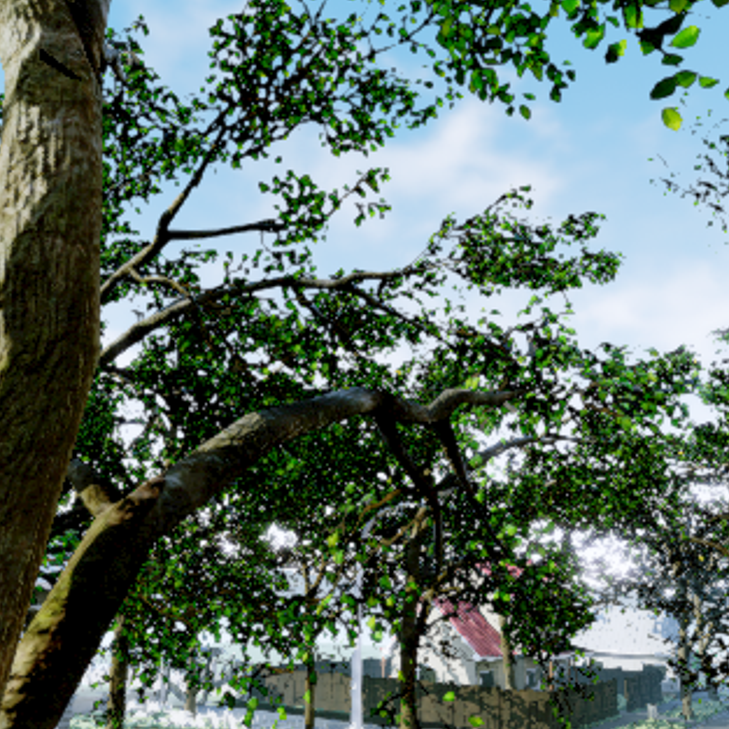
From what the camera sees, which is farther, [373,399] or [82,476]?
[373,399]

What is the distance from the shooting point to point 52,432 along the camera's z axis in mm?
2422

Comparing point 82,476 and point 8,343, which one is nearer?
point 8,343

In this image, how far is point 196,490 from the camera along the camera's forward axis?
331 centimetres

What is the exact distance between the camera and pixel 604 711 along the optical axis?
1773 inches

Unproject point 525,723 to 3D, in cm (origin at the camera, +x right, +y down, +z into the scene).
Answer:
(840, 1894, 3892)

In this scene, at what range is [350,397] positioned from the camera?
4.82 metres

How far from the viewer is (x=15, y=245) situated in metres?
2.58

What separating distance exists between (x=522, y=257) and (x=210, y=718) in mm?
30586

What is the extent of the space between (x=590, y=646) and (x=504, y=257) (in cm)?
5747

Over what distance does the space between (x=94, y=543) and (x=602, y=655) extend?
6749 centimetres

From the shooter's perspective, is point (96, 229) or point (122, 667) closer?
point (96, 229)

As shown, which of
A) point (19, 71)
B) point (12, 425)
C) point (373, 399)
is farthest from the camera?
point (373, 399)

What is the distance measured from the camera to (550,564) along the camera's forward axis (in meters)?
7.96

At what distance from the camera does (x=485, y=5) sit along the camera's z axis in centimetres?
574

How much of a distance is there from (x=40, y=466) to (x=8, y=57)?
1.70 meters

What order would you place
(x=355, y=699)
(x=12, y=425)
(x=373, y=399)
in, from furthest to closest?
1. (x=355, y=699)
2. (x=373, y=399)
3. (x=12, y=425)

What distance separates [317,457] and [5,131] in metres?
17.9

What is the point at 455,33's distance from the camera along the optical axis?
545 cm

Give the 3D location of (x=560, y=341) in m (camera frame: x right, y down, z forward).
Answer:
(2.09, -0.23, 8.04)

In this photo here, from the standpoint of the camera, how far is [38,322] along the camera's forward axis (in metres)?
2.48

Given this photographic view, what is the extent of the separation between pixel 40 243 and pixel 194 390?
469 inches

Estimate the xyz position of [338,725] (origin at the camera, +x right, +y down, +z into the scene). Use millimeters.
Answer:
(-1445, 19699, 40027)
